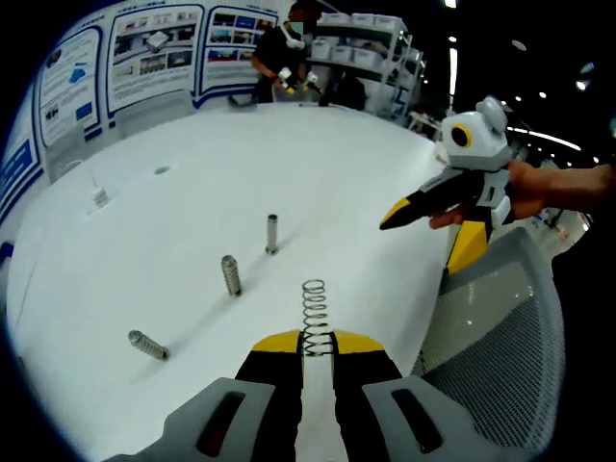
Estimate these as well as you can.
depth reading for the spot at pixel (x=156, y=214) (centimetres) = 28
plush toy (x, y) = No plush toy in view
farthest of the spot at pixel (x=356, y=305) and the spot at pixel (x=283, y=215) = spot at pixel (x=283, y=215)
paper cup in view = No
